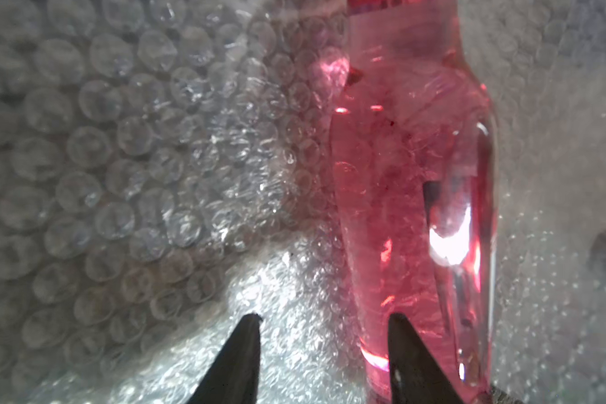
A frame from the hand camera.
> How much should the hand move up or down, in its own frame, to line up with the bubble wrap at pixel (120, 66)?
73 mm up
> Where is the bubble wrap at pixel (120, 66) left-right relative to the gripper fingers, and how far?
52 mm to the left
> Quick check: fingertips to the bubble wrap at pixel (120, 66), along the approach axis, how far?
approximately 18 mm
